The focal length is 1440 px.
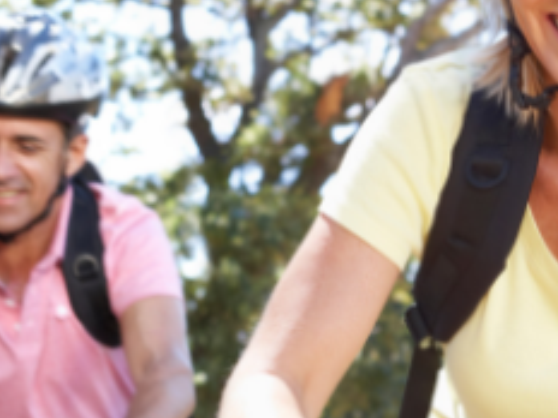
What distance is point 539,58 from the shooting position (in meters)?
2.35

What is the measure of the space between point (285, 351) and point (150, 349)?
161 cm

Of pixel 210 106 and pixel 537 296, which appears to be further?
pixel 210 106

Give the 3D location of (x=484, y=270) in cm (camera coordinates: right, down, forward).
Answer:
(33, 10, 228)

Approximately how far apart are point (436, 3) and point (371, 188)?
2154cm

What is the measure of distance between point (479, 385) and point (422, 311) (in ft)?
0.50

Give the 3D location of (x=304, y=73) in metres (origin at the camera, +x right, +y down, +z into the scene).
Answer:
(0.44, -2.36, 25.07)

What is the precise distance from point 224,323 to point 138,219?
19.3m

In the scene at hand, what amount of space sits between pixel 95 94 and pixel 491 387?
2212 mm

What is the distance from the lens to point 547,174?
2444mm

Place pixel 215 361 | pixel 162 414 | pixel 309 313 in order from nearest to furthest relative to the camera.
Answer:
pixel 309 313 → pixel 162 414 → pixel 215 361

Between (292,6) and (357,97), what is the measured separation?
7.61ft

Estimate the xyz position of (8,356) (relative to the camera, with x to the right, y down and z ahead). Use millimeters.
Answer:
(-701, 383, 3832)

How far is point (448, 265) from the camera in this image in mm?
2295

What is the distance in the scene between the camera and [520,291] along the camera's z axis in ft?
7.54

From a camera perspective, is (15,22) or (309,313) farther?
(15,22)

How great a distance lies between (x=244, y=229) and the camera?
22.3 metres

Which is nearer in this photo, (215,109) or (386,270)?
(386,270)

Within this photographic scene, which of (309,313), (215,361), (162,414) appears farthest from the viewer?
(215,361)

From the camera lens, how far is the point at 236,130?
25.3 metres

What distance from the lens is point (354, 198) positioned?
2.25m

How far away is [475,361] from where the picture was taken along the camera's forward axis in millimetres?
2289

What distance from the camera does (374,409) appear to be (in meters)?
24.3
